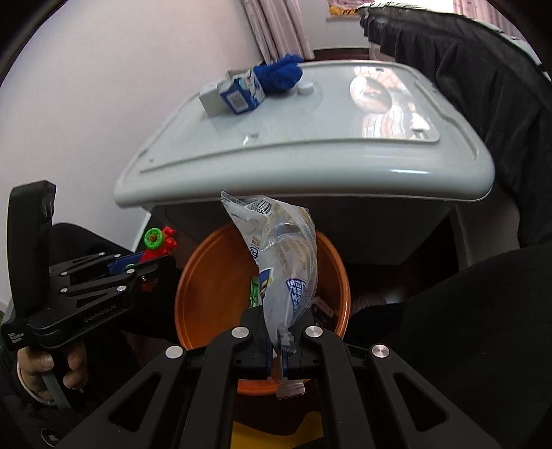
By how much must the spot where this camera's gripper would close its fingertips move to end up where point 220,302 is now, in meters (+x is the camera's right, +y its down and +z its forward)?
(-0.110, 0.082, 0.248)

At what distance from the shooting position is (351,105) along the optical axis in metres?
0.261

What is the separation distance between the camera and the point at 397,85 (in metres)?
0.276

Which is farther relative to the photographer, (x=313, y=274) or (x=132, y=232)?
(x=132, y=232)

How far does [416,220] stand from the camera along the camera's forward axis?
0.275 meters

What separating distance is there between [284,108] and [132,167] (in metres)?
0.342

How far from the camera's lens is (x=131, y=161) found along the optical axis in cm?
37.9

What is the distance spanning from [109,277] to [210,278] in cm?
22.2

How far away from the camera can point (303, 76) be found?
0.370 meters

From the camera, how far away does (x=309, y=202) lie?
0.913ft

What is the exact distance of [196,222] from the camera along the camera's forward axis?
395 millimetres

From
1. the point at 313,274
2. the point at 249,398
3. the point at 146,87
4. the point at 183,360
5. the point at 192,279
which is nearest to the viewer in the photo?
the point at 183,360

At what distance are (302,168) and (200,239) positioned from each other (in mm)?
366

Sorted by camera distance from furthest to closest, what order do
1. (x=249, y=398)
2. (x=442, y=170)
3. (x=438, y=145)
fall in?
(x=249, y=398) > (x=438, y=145) > (x=442, y=170)

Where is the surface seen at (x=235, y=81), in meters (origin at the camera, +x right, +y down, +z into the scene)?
(-0.074, -0.270, 0.282)

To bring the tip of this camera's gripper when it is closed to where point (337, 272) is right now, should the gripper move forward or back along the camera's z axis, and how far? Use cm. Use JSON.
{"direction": "forward", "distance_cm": 10.7}

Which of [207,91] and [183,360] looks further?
[207,91]

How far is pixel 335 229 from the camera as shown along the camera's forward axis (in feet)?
1.115

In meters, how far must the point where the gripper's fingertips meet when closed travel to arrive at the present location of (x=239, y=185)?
0.147

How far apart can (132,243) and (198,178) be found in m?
0.581

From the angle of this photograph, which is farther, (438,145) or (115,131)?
(115,131)

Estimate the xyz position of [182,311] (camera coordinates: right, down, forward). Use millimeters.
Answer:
(-137, 103, 268)

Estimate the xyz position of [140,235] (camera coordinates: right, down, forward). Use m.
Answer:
(-0.510, -0.017, 0.660)

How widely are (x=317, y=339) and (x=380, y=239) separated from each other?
1.051 ft

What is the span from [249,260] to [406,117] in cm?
35.9

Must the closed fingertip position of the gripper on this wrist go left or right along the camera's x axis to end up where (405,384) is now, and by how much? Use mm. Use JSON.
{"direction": "right", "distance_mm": 42}

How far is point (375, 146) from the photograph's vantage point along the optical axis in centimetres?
20.3
